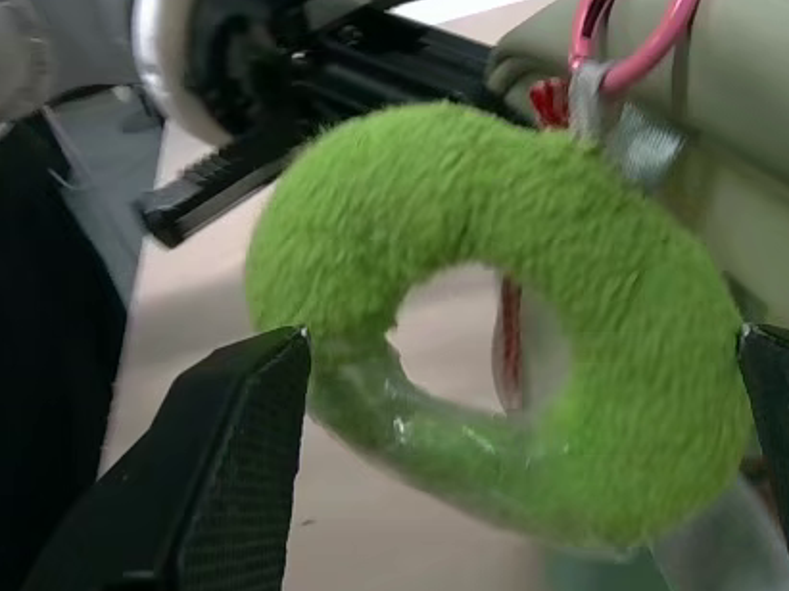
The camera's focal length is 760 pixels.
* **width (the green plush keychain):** 7.6 centimeters.
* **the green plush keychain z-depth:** 10.4 centimeters.
